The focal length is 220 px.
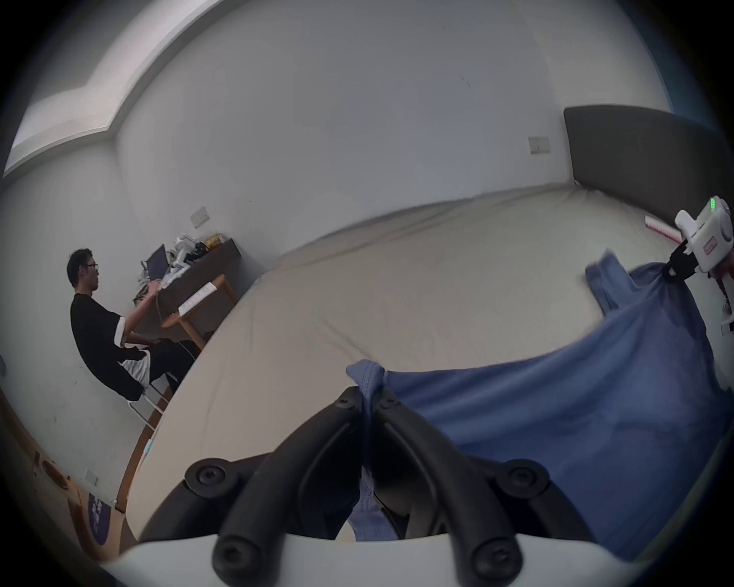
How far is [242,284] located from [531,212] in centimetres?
177.4

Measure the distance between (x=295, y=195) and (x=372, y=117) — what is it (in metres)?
0.590

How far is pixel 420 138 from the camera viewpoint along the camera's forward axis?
902 millimetres

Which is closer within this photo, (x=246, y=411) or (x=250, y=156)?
(x=246, y=411)

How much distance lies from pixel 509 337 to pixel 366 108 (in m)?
1.152

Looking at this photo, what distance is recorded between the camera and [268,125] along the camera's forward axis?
861mm

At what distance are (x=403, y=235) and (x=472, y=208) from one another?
37.8cm

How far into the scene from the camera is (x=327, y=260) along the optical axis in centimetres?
89.6

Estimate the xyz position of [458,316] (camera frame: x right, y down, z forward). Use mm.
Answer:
(178, 43, 400)

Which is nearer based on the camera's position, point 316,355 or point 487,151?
point 316,355

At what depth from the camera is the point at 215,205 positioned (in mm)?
1103

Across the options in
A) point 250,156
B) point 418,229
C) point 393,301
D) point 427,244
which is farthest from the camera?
point 250,156

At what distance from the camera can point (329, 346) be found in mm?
454

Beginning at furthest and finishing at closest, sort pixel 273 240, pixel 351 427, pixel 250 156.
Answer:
pixel 273 240 > pixel 250 156 > pixel 351 427

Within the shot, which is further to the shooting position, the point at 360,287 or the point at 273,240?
the point at 273,240

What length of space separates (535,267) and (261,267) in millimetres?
1464

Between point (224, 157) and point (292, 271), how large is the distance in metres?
0.878

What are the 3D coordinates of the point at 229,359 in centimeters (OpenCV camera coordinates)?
(-40.3, 19.0, 53.3)

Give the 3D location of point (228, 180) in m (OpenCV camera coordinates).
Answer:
(-0.842, -0.693, 1.020)

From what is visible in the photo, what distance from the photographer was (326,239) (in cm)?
115.2

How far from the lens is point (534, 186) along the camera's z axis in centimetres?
92.7

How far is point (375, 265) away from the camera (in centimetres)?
70.3

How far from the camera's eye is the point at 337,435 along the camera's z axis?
0.224 ft
